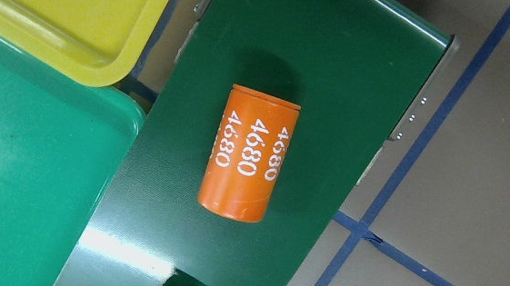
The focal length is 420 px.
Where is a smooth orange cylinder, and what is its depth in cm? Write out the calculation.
Position in the image: (259, 121)
Opposite edges: (226, 217), (267, 94)
Apparent span = √((267 − 226)² + (217 − 94)²) = 130 px
Real span ≈ 8.1 cm
Distance = focal length × real span / apparent span = 420 × 8.1 / 130 = 26.2 cm
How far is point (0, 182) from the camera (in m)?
0.380
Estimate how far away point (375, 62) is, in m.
0.281
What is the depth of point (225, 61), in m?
0.287
